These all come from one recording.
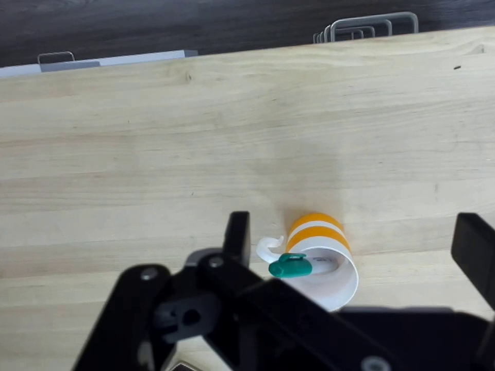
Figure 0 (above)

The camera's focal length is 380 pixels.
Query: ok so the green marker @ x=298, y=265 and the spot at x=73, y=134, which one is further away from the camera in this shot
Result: spot at x=73, y=134
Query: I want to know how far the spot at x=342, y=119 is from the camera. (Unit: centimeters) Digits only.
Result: 38.1
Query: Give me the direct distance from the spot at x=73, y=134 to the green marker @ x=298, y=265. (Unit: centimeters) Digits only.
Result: 27.9
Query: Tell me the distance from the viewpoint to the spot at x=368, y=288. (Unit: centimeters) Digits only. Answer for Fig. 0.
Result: 44.5
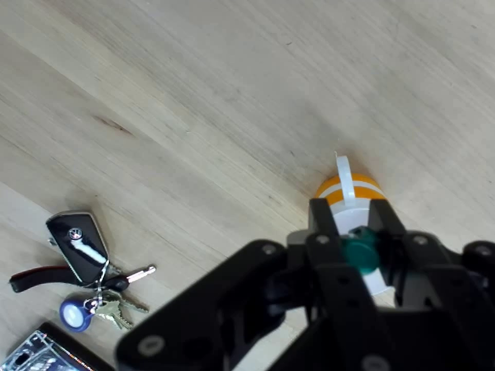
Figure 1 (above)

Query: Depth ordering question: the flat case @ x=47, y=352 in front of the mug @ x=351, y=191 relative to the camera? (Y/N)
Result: N
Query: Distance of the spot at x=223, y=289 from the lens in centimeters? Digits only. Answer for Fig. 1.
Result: 10.0
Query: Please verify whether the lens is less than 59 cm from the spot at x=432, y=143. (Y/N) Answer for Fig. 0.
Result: Y
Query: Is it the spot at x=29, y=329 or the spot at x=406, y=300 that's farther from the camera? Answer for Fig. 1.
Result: spot at x=29, y=329
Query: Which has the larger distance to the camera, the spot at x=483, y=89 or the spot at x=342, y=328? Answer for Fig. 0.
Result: spot at x=483, y=89
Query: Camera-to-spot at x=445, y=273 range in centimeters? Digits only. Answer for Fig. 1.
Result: 9.7
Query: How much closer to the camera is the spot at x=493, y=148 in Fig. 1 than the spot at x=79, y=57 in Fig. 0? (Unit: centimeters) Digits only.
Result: 102.5
